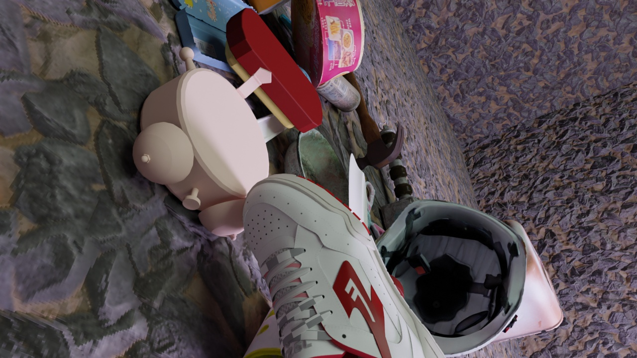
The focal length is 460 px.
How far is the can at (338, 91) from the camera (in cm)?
87.1
